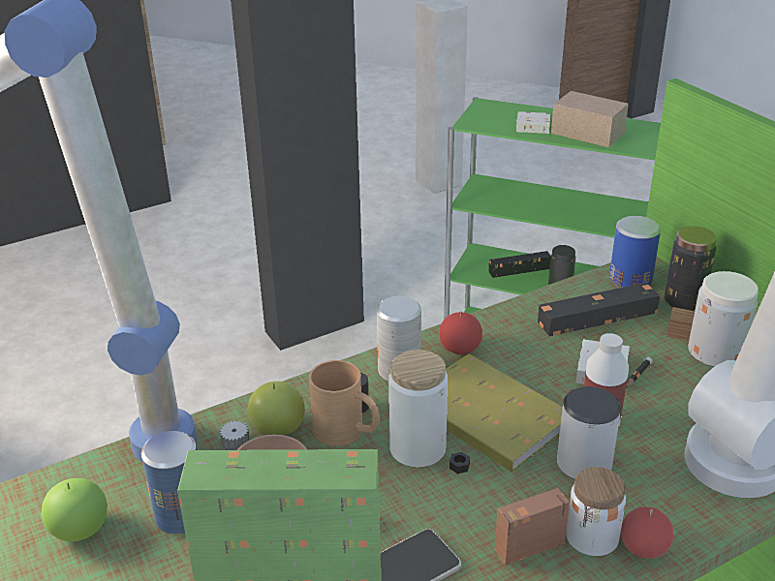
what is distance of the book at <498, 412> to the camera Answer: 1.38 m
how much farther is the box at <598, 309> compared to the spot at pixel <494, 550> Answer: 0.37 m
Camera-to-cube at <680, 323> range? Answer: 1.54 m
